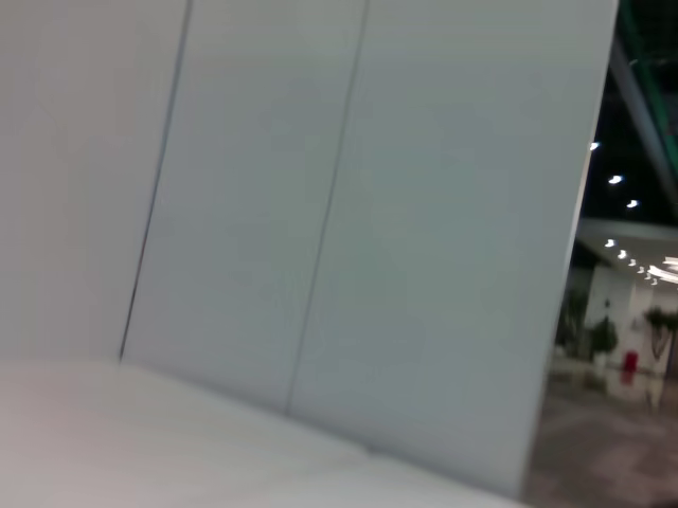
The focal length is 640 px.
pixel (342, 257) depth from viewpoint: 1.057 m.
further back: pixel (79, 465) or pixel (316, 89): Pixel (316, 89).
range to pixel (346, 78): 1.083 m.
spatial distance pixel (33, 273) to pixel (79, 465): 0.503 m.
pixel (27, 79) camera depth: 1.033 m.
